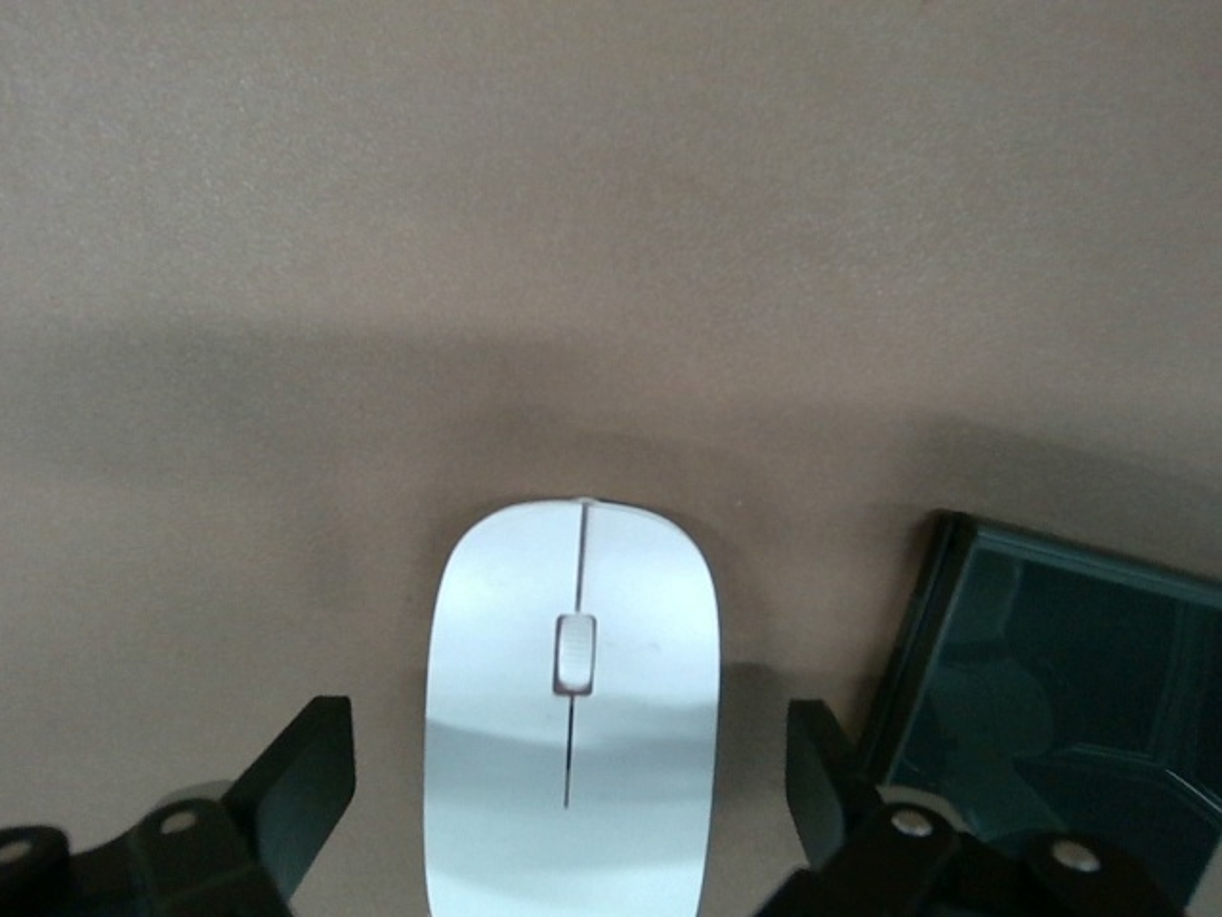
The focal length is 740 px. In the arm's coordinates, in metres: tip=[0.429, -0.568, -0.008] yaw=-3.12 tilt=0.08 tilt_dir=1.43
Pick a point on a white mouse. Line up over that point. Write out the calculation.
White mouse: pixel (575, 711)
Spot straight below the gripper: (570, 746)
Gap right in the picture ≈ 0.003 m
Gap up in the picture ≈ 0.022 m
Picture right, in the arm's axes = (cos(yaw), sin(yaw)) = (cos(-3.12), sin(-3.12)) = (-1.000, -0.022)
Picture up, in the arm's axes = (-sin(yaw), cos(yaw)) = (0.022, -1.000)
Move = gap right × picture right + gap up × picture up = 0.003 × (-1.000, -0.022) + 0.022 × (0.022, -1.000) = (-0.003, -0.022) m
Goal = tip + move = (0.429, -0.568) + (-0.003, -0.022) = (0.426, -0.590) m
Distance to move = √((-0.003)² + (-0.022)²) = 0.022 m
Already lined up (within 0.02 m)? 0.022 ≥ 0.02, so no
